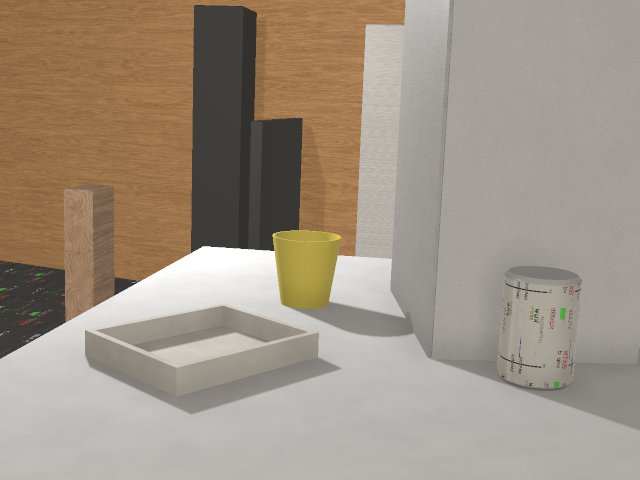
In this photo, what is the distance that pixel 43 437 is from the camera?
647mm

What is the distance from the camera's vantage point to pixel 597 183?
85.9cm

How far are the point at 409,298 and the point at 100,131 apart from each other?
384.6 cm

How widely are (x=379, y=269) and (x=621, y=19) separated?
24.46 inches

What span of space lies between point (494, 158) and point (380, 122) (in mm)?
2631

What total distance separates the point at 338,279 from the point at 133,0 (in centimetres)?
352.5

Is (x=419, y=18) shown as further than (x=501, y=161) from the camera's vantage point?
Yes

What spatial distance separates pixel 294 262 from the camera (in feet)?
3.473

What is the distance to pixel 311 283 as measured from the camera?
1066 mm

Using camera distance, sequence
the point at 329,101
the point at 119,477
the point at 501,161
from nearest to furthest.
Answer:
the point at 119,477 → the point at 501,161 → the point at 329,101

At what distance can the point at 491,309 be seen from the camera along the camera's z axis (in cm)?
87.7

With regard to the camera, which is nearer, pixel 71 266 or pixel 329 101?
pixel 71 266

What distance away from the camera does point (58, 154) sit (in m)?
4.713

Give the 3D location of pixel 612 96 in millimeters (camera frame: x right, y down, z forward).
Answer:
(300, -147, 845)

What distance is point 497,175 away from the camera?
854 mm

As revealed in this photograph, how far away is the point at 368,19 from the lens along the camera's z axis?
3855mm

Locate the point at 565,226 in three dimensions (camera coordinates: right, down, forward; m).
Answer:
(0.258, -0.014, 0.866)

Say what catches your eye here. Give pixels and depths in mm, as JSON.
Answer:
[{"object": "cup", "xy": [305, 267], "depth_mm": 1058}]
